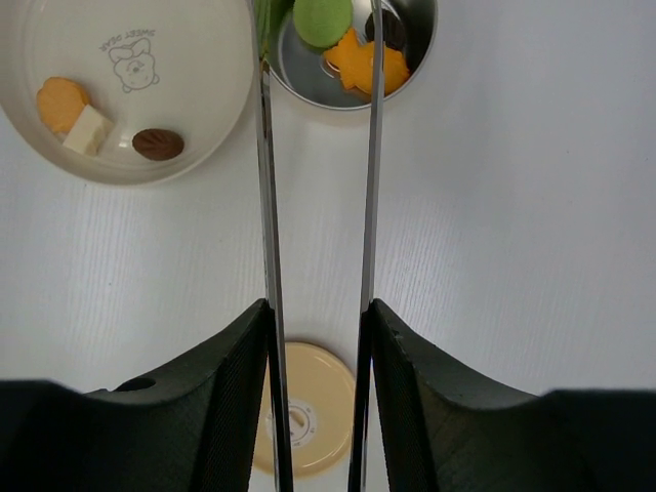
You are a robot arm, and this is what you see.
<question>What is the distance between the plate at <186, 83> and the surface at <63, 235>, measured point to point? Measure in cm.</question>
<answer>approx 16.1 cm</answer>
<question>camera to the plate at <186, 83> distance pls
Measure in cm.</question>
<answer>It's roughly 30.9 cm from the lens.</answer>
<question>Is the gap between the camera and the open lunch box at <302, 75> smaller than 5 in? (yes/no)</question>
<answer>no</answer>
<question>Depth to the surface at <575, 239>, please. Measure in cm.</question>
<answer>About 32.6 cm.</answer>
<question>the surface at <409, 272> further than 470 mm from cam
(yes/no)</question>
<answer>no</answer>
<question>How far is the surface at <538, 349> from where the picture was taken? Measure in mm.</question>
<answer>It's 336 mm away.</answer>
